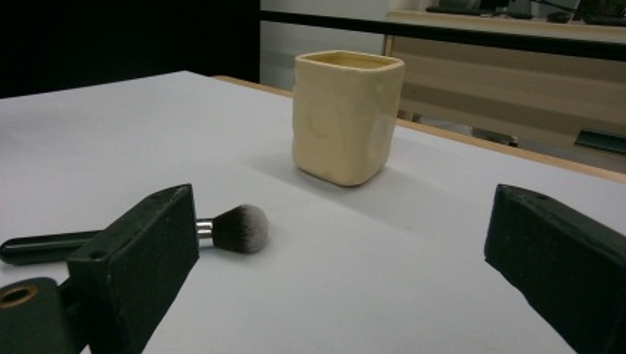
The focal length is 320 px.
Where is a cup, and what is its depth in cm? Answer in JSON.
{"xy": [349, 81], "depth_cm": 25.2}
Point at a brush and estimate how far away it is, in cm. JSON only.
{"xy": [235, 230], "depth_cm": 21.4}
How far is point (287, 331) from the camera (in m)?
0.171
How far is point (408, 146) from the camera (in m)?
0.404
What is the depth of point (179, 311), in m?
0.177
